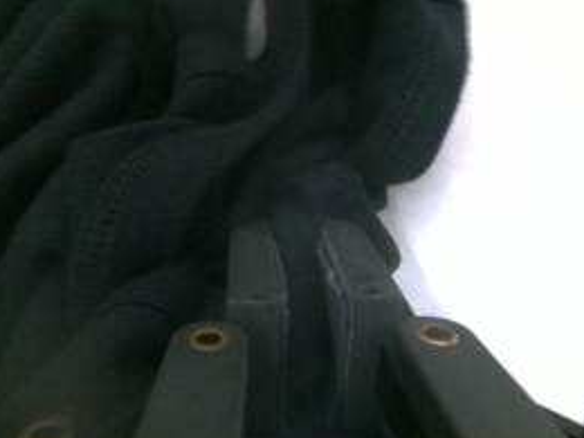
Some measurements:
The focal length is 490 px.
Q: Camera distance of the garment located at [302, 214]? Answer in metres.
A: Roughly 0.104 m
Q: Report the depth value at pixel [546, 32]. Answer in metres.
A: Roughly 0.181 m
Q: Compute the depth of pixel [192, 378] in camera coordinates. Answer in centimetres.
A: Roughly 6.0 cm
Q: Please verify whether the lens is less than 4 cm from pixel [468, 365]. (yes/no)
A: No
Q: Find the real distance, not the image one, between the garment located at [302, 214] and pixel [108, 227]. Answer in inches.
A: Roughly 1.6 in
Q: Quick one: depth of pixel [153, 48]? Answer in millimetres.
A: Roughly 137 mm
